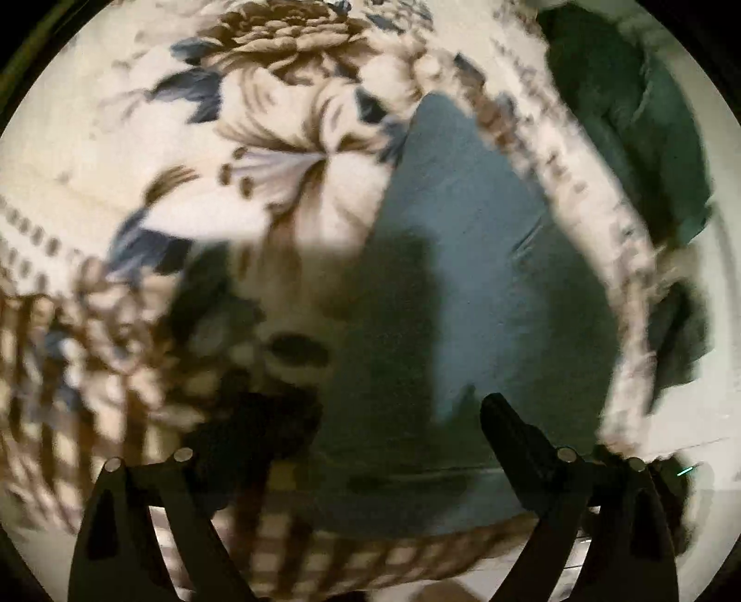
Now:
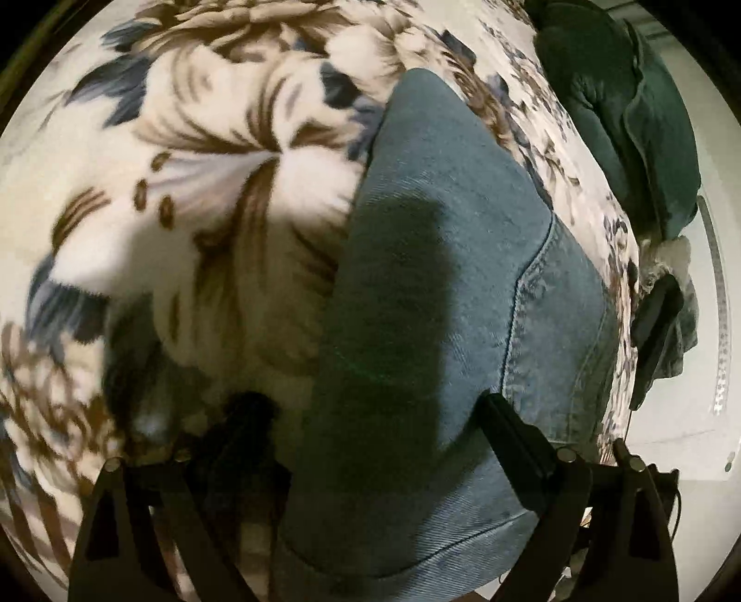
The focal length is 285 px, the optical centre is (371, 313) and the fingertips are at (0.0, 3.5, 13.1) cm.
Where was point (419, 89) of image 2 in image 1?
[434, 108]
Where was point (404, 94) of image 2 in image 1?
[421, 117]
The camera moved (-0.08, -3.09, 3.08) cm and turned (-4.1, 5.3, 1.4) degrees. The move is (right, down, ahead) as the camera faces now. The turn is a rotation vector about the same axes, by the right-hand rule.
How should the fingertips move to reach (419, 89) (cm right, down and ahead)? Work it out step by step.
Match in image 1: (434, 108)
Lens distortion: too large to triangulate
Depth by eye ≈ 11.9 cm
Right of the camera ≈ 2.7 cm
Down from the camera ≈ -12.3 cm
Offset = (right, down, depth) − fingertips = (2.7, -12.3, 11.9) − (0.0, 3.5, 13.1) = (2.7, -15.8, -1.2) cm
Would closing now pinch that exact spot? no
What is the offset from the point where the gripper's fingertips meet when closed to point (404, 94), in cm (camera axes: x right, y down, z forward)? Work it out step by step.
Match in image 1: (421, 117)
Lens distortion: too large to triangulate
Depth by eye ≈ 12.0 cm
Right of the camera ≈ 1.8 cm
Down from the camera ≈ -11.8 cm
Offset = (right, down, depth) − fingertips = (1.8, -11.8, 12.0) − (0.0, 3.5, 13.1) = (1.8, -15.3, -1.1) cm
Would closing now pinch that exact spot? no
